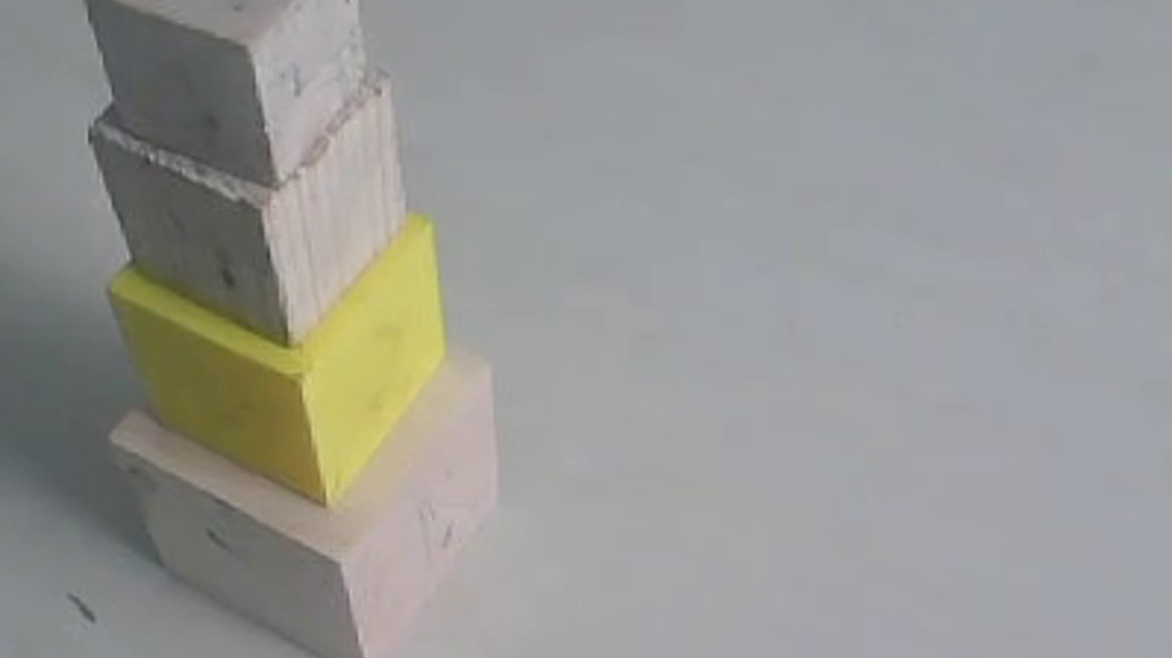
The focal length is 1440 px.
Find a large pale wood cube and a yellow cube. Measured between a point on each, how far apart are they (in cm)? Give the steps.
Large pale wood cube: pixel (262, 254), depth ~ 32.4 cm
Yellow cube: pixel (304, 412), depth ~ 35.9 cm
Difference in the image plane ~ 3.6 cm
Depth difference = 35.9 - 32.4 = 3.5 cm
Distance = sqrt(difference in the image plane**2 + depth difference**2) = sqrt(3.6**2 + 3.5**2) = 5.0 cm
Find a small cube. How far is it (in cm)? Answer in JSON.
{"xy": [224, 10], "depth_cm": 28.9}
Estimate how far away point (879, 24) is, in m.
0.62
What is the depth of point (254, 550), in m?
0.42
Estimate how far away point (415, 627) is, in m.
0.47
